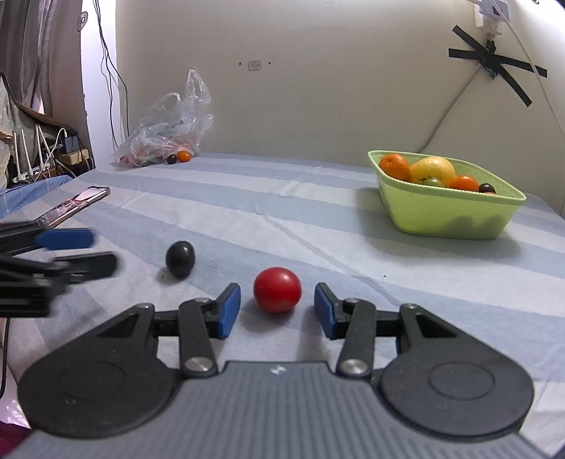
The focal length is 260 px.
<question>Any idea how wide the red tomato at (x=277, y=289) is (centimeters)? No need to be exact.</question>
<answer>roughly 3 cm</answer>
<question>Compute the norm of the vector from the lime-green plastic bowl at (x=418, y=209) to the red tomato at (x=277, y=289). (in centimeters) No need to be exact.</question>
<answer>roughly 15 cm</answer>
<question>Work out how far the red tomato at (x=277, y=289) is from the camera's viewpoint. (in centimeters) No need to be exact.</question>
<answer>roughly 14 cm</answer>
<question>Which is further into the scene, the orange fruit at (x=393, y=165) or the phone?</question>
<answer>the phone</answer>
<question>Need depth of the small dark oval fruit at (x=485, y=187) from the camera. (in centimeters) No need to be exact.</question>
<answer>roughly 21 cm</answer>
